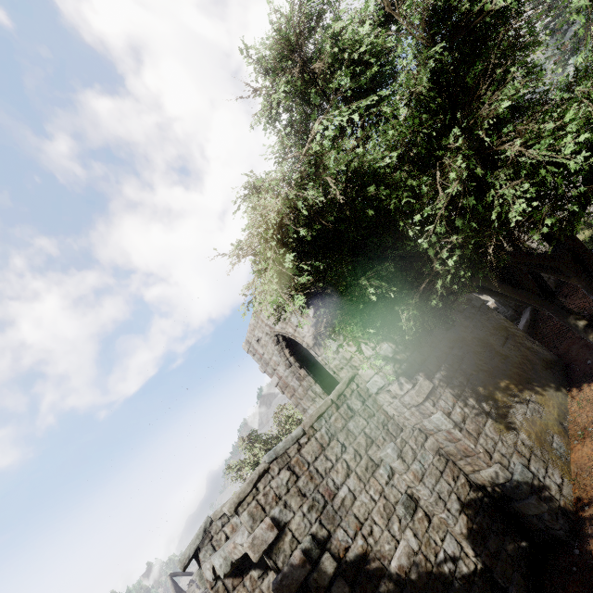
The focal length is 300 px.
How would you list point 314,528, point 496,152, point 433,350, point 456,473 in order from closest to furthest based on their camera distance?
point 496,152 < point 314,528 < point 456,473 < point 433,350

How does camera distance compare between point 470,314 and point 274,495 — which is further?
point 470,314

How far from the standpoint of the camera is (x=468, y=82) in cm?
410

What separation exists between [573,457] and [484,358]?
310 cm

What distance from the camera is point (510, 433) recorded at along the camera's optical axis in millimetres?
7898

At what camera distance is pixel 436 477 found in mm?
7520

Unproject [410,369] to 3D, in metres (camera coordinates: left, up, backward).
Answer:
(-3.20, -2.05, -8.37)

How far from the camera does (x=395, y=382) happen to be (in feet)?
27.0

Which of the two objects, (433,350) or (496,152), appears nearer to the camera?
(496,152)

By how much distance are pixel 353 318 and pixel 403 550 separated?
17.8ft

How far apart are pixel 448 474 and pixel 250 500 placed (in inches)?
200

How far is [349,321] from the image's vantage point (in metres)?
5.91

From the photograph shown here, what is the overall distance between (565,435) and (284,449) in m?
7.93

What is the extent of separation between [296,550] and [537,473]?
20.2ft

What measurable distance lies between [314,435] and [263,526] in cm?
228

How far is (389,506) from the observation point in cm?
714

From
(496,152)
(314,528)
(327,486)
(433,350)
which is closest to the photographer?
(496,152)

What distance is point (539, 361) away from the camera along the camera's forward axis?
33.1ft

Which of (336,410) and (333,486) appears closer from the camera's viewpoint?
(333,486)

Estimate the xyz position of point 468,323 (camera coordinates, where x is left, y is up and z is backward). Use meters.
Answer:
(-6.01, -0.96, -10.36)

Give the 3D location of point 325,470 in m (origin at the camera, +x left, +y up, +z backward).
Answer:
(-0.72, -4.26, -7.27)

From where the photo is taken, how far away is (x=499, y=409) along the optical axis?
8.32 meters

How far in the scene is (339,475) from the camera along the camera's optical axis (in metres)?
7.27
